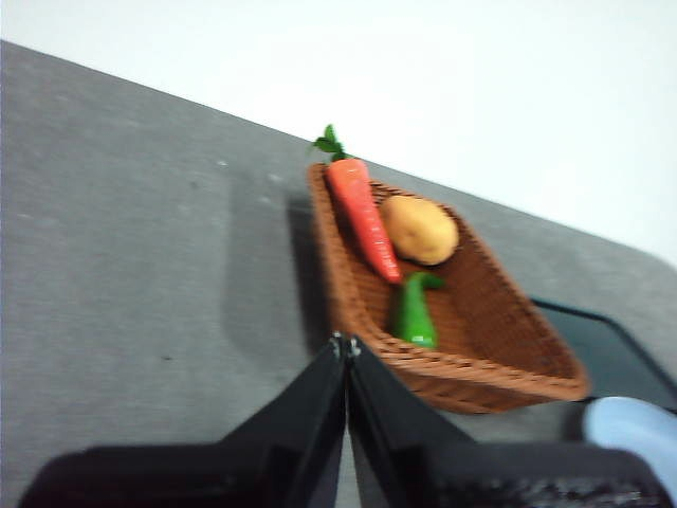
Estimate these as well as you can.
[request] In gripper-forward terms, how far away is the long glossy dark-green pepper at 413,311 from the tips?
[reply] Approx. 217mm.
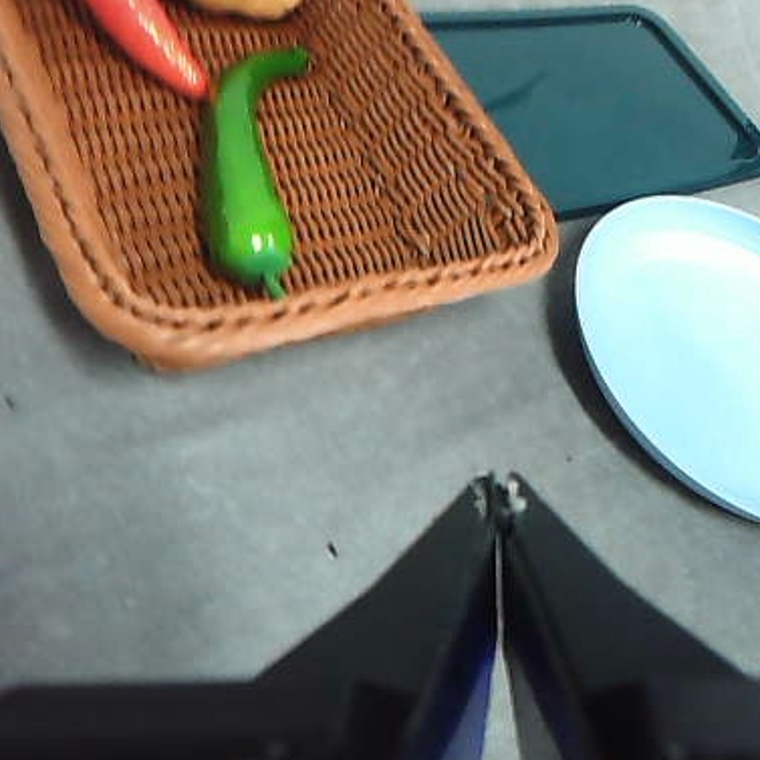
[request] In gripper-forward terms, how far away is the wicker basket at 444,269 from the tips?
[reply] Approx. 221mm.
